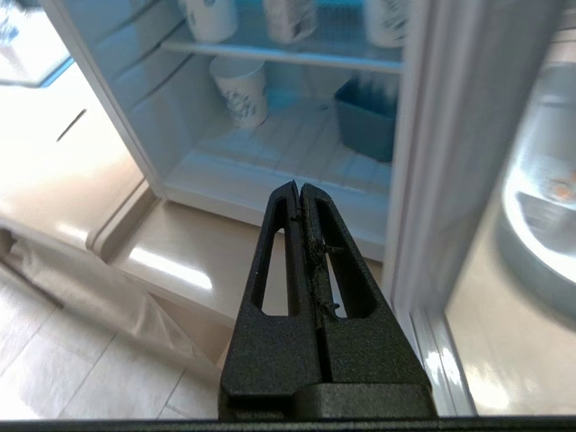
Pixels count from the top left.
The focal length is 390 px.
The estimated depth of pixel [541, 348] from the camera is 0.379 metres.
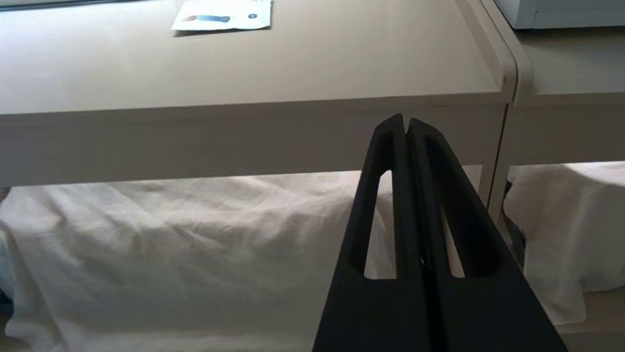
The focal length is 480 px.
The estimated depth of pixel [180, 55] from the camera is 0.579 metres.
